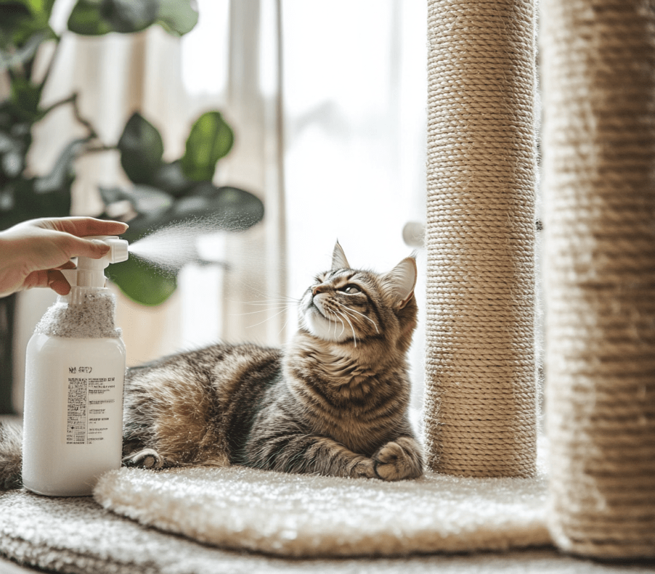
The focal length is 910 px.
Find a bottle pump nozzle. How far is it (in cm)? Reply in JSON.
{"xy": [99, 265], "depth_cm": 78.5}
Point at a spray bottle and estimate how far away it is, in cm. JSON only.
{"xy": [75, 384], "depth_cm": 75.8}
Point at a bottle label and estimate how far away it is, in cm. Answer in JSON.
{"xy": [88, 406], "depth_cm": 76.3}
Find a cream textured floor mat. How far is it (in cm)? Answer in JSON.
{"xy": [331, 510], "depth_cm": 67.8}
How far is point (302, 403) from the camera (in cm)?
92.8
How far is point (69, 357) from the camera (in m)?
0.758
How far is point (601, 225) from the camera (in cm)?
63.0
